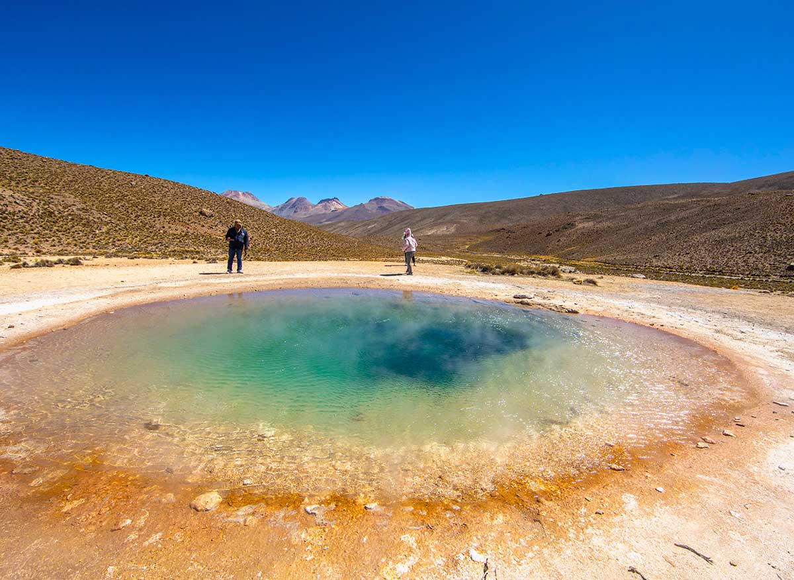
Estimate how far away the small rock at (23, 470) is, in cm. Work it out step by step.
Opposite edges: (12, 470), (35, 470)
Physical size ≈ 21.5 cm
Apparent size = 35 - 12 = 23 px
Focal length ≈ 370 px
Distance = focal length · physical size / apparent size = 370 · 21.5 / 23 = 345.9 cm
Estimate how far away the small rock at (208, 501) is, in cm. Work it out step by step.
Opposite edges: (190, 508), (222, 497)
Physical size ≈ 29.1 cm
Apparent size = √((222 - 190)² + (508 - 497)²) = 34 px
Distance = focal length · physical size / apparent size = 370 · 29.1 / 34 = 316.7 cm
